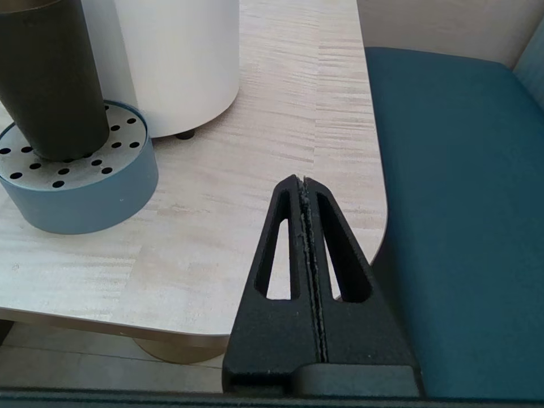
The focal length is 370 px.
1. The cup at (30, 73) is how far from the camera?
219 millimeters
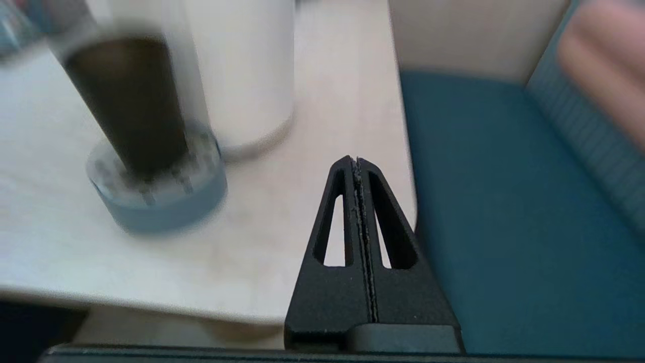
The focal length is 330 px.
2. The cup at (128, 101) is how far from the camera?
241 millimeters
